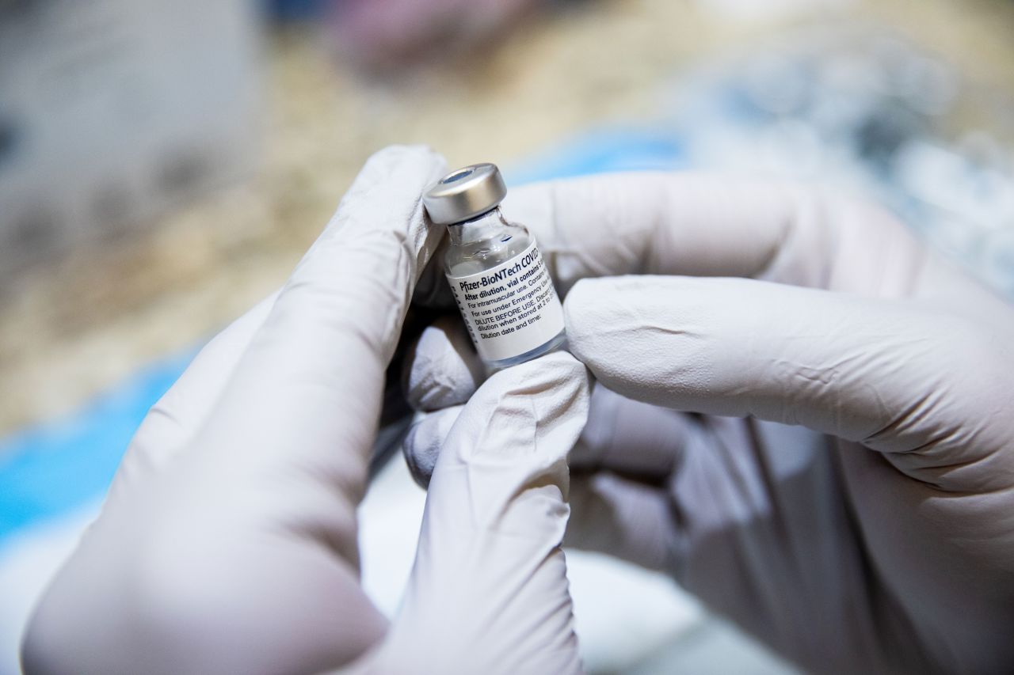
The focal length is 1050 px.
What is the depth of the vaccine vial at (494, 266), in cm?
17.5
